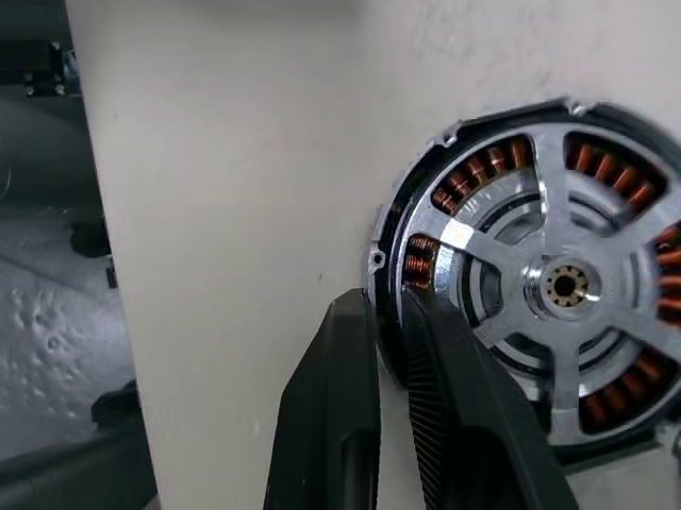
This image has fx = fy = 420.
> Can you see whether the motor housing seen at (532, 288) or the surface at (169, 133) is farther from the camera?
the surface at (169, 133)
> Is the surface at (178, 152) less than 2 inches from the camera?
no
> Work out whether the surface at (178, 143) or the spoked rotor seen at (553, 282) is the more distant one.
the surface at (178, 143)
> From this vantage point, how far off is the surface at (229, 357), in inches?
4.7 inches
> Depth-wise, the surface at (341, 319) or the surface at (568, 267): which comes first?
the surface at (341, 319)
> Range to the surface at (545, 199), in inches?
4.0 inches
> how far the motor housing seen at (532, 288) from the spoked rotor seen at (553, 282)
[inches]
0.2 inches
